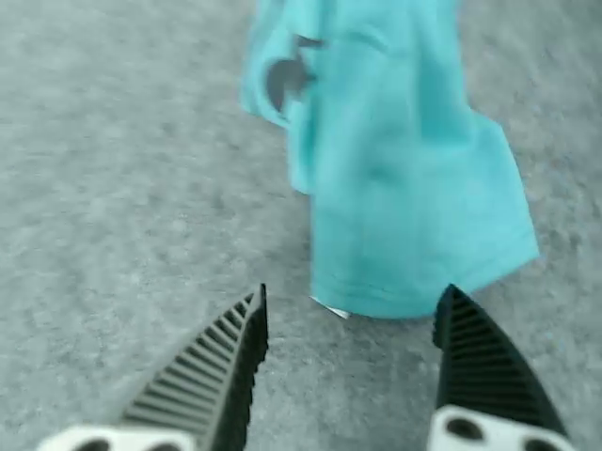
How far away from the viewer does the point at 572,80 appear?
23.8 cm

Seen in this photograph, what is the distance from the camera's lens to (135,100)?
0.282 m

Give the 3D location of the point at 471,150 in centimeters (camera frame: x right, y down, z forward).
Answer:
(8.9, -3.9, 21.8)

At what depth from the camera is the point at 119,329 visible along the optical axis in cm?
23.6

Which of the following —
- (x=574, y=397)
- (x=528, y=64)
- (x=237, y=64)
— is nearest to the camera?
(x=574, y=397)

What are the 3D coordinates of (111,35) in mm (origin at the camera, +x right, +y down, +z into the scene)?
(-133, -136, 303)

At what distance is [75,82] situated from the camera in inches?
11.61

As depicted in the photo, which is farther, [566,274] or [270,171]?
[270,171]

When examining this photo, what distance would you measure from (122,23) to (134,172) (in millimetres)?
122

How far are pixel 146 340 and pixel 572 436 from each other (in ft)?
0.693

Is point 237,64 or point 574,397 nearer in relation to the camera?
point 574,397

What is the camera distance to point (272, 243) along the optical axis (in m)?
0.236

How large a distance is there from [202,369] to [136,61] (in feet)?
0.860

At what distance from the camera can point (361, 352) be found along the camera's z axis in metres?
0.212

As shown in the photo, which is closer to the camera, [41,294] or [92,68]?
[41,294]

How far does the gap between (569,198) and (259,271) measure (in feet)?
0.545

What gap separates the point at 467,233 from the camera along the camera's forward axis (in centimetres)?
21.0

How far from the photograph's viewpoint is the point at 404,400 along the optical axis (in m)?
0.202

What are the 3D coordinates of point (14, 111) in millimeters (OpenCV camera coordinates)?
(-198, -80, 296)

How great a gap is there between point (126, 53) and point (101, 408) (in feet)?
0.749

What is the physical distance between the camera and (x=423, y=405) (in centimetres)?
20.1

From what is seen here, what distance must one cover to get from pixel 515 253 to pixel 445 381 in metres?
0.144

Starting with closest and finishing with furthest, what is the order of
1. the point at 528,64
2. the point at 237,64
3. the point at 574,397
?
1. the point at 574,397
2. the point at 528,64
3. the point at 237,64
